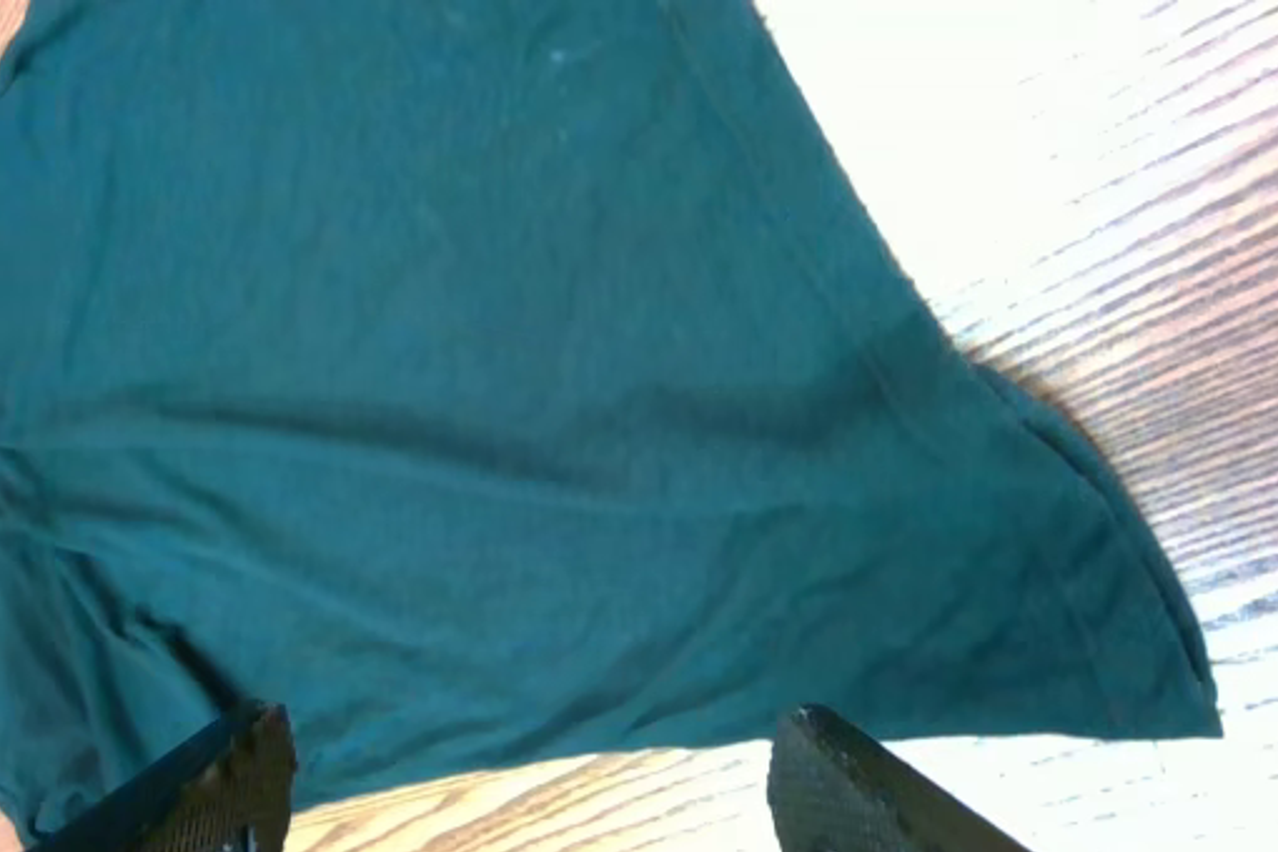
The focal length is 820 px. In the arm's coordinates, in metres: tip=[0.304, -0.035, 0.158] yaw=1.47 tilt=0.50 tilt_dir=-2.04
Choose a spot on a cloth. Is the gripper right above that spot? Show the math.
Cloth: at (372, 384)
Spot straight below the gripper: (789, 439)
Error right in the image ≈ -0.154 m
Error up in the image ≈ 0.003 m
Image right, in the arm's axes = (cos(yaw), sin(yaw)) = (cos(1.47), sin(1.47)) = (0.101, 0.995)
Image up, in the arm's axes = (-sin(yaw), cos(yaw)) = (-0.995, 0.101)
Move = error right * image right + error up * image up = -0.154 * (0.101, 0.995) + 0.003 * (-0.995, 0.101) = (-0.019, -0.153) m
New position = tip + move = (0.304, -0.035) + (-0.019, -0.153) = (0.285, -0.188) m
Distance to move = sqrt((-0.019)^2 + (-0.153)^2) = 0.154 m
Lined up (within 0.02 m)? 0.154 >= 0.02, so no
